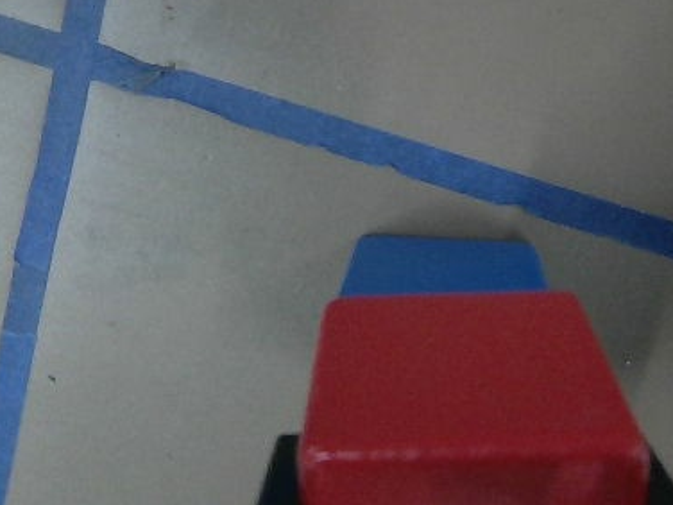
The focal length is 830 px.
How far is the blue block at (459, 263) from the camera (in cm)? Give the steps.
True size ≈ 4.8 cm
Endpoints: (349, 266), (538, 261)
Size in the image = √((538 - 349)² + (266 - 261)²) = 189 px
Depth = focal length × true size / size in the image = 830 × 4.8 / 189 = 21.1 cm
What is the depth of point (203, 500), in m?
0.25
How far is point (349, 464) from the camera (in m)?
0.12
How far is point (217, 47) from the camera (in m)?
0.21
